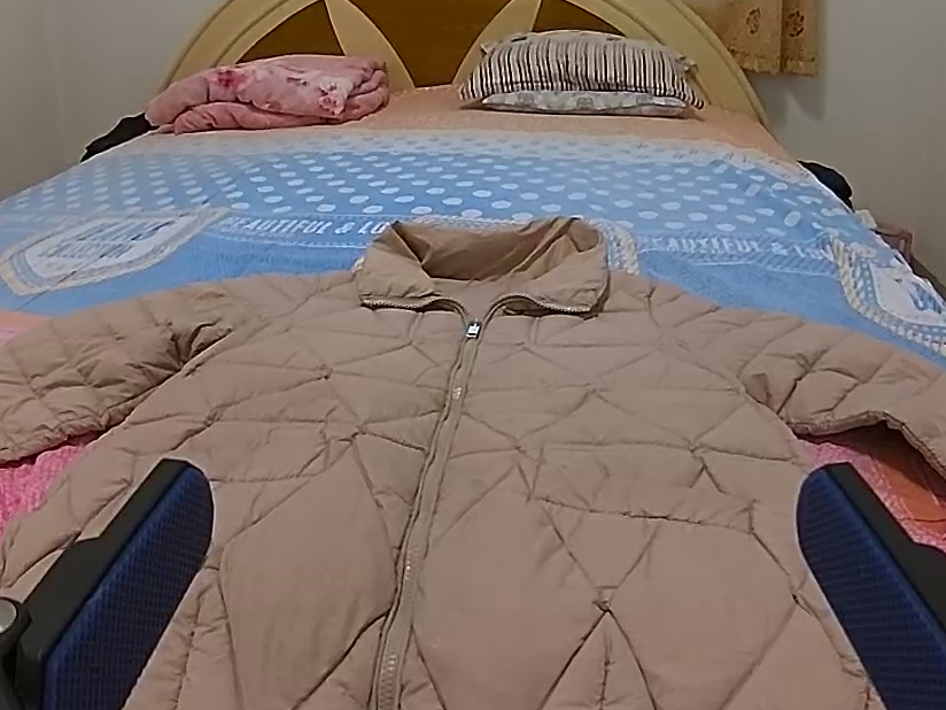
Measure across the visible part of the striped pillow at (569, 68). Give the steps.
True size ≈ 55.3 cm
Edges: (476, 68), (687, 70)
Apparent size = √((687 − 476)² + (70 − 68)²) = 211 px
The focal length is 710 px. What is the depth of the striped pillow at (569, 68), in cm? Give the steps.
Depth = focal length × true size ÷ apparent size = 710 × 55.3 ÷ 211 = 186.1 cm
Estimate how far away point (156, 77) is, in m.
2.196
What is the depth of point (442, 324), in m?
0.652
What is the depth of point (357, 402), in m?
0.494
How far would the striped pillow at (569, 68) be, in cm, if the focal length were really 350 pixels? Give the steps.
Depth = focal length × true size ÷ apparent size = 350 × 55.3 ÷ 211 = 91.7 cm
